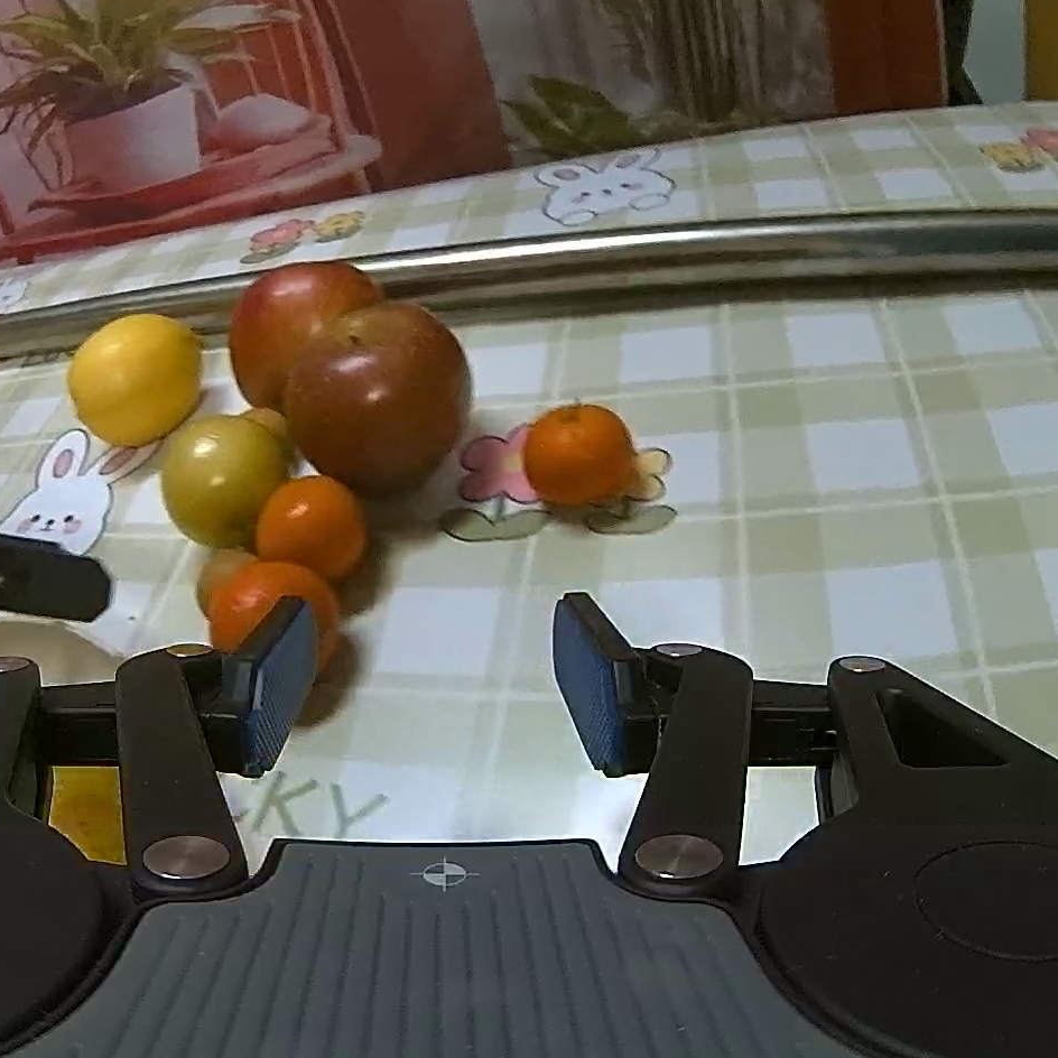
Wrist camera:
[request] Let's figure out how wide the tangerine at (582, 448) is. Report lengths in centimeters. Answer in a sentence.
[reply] A gripper closing on the tangerine at (582, 448) needs an opening of about 3.5 centimeters.
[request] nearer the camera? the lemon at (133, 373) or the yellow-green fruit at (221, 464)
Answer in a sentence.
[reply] Between the lemon at (133, 373) and the yellow-green fruit at (221, 464), the one closer to the camera is the yellow-green fruit.
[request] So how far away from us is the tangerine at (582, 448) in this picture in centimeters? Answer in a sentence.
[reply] From the lens, the tangerine at (582, 448) is about 25.2 centimeters away.
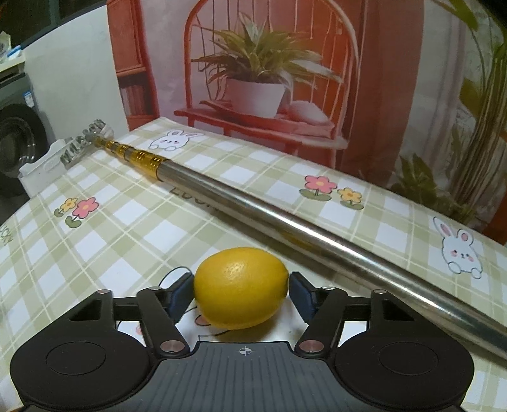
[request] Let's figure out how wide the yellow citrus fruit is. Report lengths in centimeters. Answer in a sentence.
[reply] A gripper closing on the yellow citrus fruit needs an opening of about 5.4 centimeters.
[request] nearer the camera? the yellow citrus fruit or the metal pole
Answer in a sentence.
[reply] Between the yellow citrus fruit and the metal pole, the one closer to the camera is the yellow citrus fruit.
